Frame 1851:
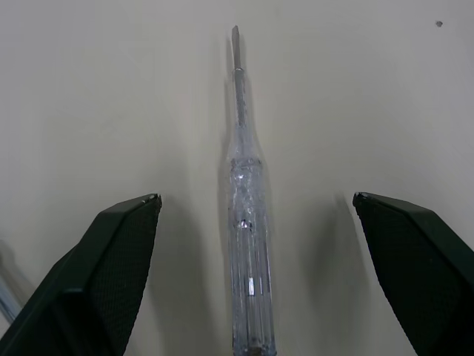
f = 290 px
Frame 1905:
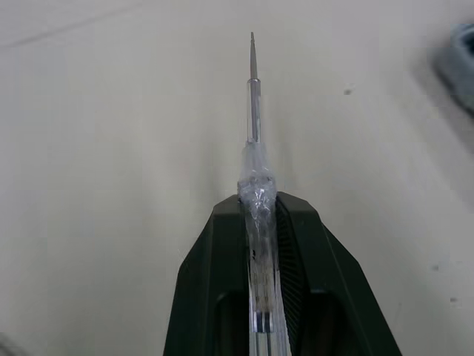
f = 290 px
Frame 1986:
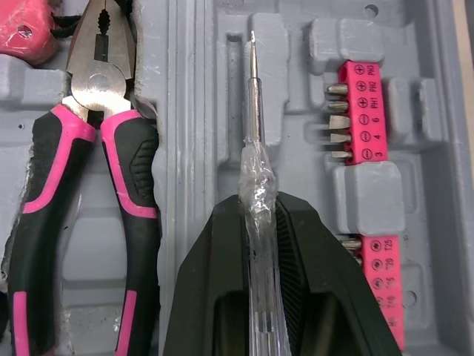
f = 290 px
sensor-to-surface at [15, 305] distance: 10.5 centimetres.
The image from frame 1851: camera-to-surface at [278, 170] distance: 12.1 centimetres.
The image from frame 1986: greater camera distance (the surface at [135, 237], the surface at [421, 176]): The surface at [421, 176].
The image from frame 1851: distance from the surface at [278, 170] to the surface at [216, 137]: 3.0 centimetres.
